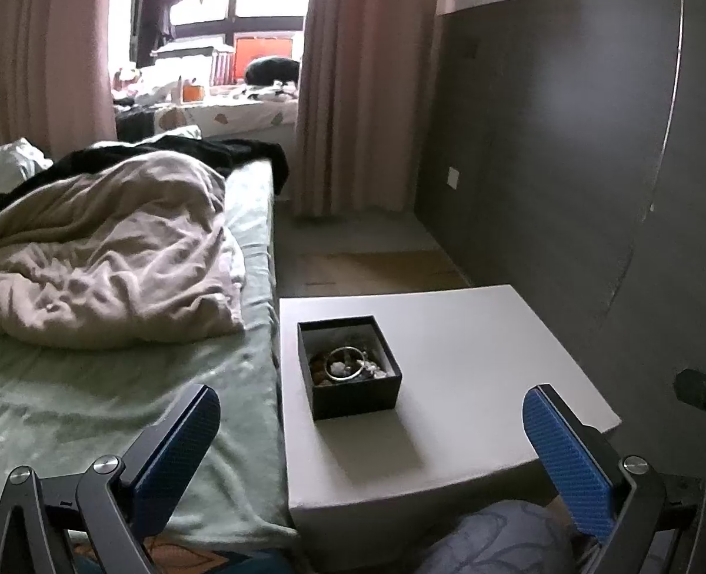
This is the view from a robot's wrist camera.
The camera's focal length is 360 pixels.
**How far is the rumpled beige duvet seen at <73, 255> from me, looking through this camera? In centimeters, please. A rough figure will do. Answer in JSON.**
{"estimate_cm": 57}

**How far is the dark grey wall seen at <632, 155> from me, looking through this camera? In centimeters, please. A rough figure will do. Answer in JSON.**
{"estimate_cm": 63}

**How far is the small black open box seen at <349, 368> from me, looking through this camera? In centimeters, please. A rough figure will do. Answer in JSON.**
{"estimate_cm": 44}

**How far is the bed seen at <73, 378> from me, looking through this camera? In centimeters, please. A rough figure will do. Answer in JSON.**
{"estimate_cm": 39}

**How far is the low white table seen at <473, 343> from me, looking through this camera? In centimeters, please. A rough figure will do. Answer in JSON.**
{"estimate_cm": 53}

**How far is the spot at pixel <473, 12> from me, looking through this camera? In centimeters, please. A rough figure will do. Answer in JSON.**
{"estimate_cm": 118}

